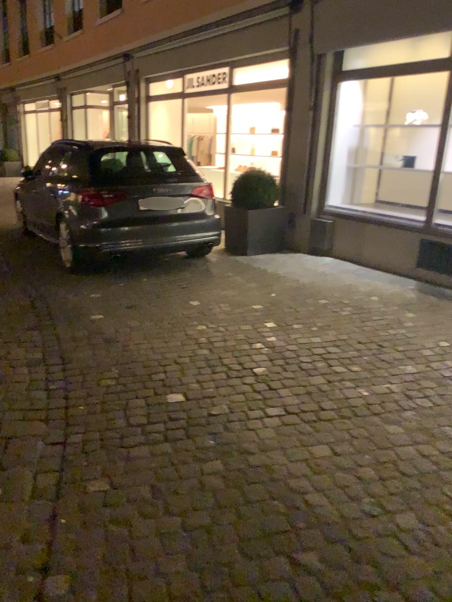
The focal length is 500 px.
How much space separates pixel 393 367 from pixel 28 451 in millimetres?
2166

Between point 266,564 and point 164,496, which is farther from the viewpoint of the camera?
point 164,496

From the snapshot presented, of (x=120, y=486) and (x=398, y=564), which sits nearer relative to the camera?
(x=398, y=564)

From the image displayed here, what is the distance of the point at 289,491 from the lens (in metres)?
2.02

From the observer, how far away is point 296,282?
4977mm

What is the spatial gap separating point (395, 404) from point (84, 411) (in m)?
1.67

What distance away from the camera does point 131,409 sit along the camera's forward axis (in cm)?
265

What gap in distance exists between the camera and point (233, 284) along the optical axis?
16.1 feet

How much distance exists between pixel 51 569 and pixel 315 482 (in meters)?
1.05

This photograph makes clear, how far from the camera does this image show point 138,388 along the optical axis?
2877 mm

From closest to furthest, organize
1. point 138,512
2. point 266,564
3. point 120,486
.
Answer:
point 266,564, point 138,512, point 120,486

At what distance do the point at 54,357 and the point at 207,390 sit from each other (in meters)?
1.11

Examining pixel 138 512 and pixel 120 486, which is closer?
pixel 138 512

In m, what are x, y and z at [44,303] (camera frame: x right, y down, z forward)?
(-1.56, 0.08, 4.30)

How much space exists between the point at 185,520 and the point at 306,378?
52.6 inches

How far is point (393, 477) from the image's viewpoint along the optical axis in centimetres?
211

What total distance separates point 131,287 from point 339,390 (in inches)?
102

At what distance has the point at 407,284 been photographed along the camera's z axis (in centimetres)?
491

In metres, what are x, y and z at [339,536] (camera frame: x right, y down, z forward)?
(0.41, 0.87, 1.79)

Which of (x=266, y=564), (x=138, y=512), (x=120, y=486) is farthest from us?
(x=120, y=486)

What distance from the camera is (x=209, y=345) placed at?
348 cm

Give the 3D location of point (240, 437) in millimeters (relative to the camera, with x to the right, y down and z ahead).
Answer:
(72, 690, 2393)

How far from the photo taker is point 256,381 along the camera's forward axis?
2.96 m
